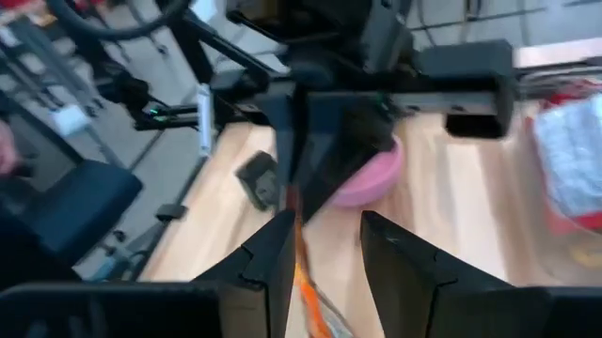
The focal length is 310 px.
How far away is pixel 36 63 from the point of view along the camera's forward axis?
2806 millimetres

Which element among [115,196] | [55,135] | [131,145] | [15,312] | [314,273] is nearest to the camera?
[15,312]

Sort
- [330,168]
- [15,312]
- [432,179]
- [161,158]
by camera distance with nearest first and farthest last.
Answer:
1. [15,312]
2. [330,168]
3. [432,179]
4. [161,158]

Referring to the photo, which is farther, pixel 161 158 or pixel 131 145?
pixel 131 145

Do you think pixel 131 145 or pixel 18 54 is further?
pixel 18 54

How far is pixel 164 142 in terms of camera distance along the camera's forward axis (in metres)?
2.38

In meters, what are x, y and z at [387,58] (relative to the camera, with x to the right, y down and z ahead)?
(0.046, -0.060, 0.164)

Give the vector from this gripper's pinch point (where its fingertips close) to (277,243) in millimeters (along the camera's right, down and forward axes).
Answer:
(-17, 0, -32)

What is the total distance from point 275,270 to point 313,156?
97 mm

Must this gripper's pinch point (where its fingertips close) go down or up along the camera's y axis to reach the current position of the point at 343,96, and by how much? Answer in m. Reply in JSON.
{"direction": "up", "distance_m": 0.054}

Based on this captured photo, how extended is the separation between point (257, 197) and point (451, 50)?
38.3 centimetres

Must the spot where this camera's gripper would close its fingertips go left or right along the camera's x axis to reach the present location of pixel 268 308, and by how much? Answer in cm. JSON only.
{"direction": "left", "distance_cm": 1.7}

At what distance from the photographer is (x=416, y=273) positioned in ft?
0.21

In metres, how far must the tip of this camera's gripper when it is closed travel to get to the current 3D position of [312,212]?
0.06

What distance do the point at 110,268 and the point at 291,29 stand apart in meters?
1.54

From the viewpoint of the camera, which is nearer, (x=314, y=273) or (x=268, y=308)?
(x=268, y=308)

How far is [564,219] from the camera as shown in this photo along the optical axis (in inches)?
11.90

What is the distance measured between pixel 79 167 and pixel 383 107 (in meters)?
1.55

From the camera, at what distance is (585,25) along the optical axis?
2.06m

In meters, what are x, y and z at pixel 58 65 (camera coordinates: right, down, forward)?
(-2.174, -0.949, 2.709)

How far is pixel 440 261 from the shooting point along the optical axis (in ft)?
0.22

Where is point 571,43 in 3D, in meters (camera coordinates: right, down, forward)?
(0.506, -0.239, 0.568)

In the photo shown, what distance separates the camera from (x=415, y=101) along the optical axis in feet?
0.48

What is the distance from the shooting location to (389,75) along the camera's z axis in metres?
0.15

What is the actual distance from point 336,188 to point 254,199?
1.045 feet

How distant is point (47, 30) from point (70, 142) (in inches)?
87.39

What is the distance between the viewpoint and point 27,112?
1.19 m
